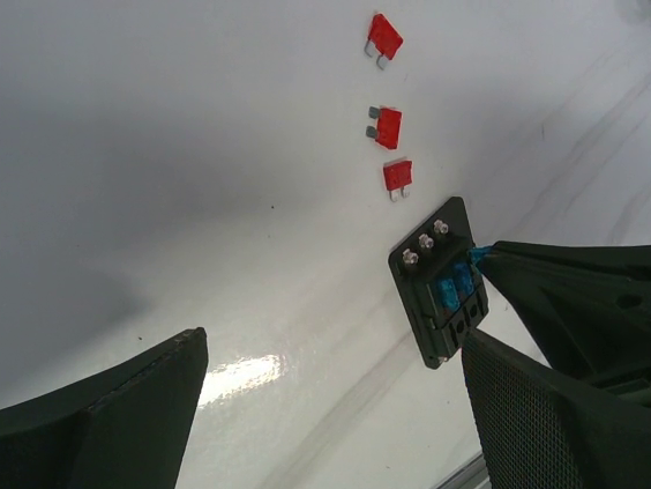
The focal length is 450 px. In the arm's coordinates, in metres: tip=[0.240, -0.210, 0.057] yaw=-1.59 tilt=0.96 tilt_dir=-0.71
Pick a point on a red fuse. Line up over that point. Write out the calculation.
Red fuse: at (383, 41)
Where the gripper would land: (235, 305)
Offset right in the picture: about 0.084 m
Offset up in the picture: about 0.118 m
Picture right, in the arm's axes = (cos(yaw), sin(yaw)) = (cos(-1.59), sin(-1.59)) = (-0.019, -1.000)
Picture up, in the arm's axes = (-sin(yaw), cos(yaw)) = (1.000, -0.019)
Move = offset right * picture right + offset up * picture up = 0.084 * (-0.019, -1.000) + 0.118 * (1.000, -0.019) = (0.116, -0.086) m
Goal = tip + move = (0.240, -0.210) + (0.116, -0.086) = (0.356, -0.296) m
Distance to move = sqrt(0.116^2 + (-0.086)^2) = 0.144 m
Lined up already (within 0.02 m)? 0.144 >= 0.02, so no
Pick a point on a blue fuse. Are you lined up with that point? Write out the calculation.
Blue fuse: at (447, 291)
Where the gripper would land: (235, 305)
Offset right in the picture: about 0.113 m
Offset up in the picture: about -0.008 m (measured parallel to the ground, though from here the point appears above the landing spot)
Picture right, in the arm's axes = (cos(yaw), sin(yaw)) = (cos(-1.59), sin(-1.59)) = (-0.019, -1.000)
Picture up, in the arm's axes = (-sin(yaw), cos(yaw)) = (1.000, -0.019)
Move = offset right * picture right + offset up * picture up = 0.113 * (-0.019, -1.000) + (-0.008) * (1.000, -0.019) = (-0.010, -0.113) m
Goal = tip + move = (0.240, -0.210) + (-0.010, -0.113) = (0.230, -0.323) m
Distance to move = sqrt((-0.010)^2 + (-0.113)^2) = 0.113 m
Lined up (within 0.02 m)? 0.113 >= 0.02, so no
